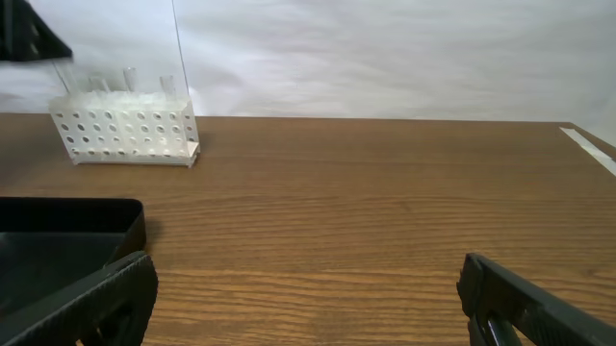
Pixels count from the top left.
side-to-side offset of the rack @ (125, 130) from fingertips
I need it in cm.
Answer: Left by 27.7 cm
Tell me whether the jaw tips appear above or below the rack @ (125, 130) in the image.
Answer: Below
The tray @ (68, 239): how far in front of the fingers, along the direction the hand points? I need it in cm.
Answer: About 15.2 cm
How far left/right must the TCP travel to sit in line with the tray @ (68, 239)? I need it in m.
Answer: Left by 0.263 m
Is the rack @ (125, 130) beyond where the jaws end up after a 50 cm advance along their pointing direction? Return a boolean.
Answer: False
